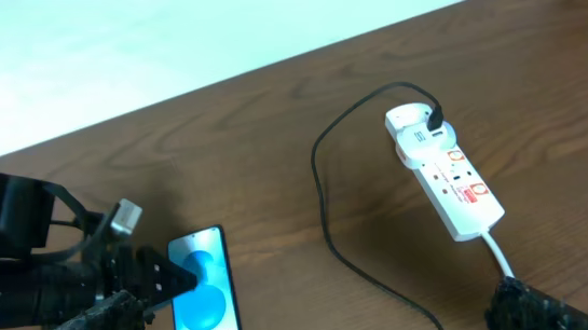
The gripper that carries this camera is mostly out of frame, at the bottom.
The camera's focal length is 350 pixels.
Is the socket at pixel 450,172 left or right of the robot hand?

right

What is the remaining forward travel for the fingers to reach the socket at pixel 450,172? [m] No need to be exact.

Something like 0.34m.

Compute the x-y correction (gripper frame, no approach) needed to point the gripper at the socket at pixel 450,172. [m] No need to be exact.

Move 0.18m right and 0.09m down.

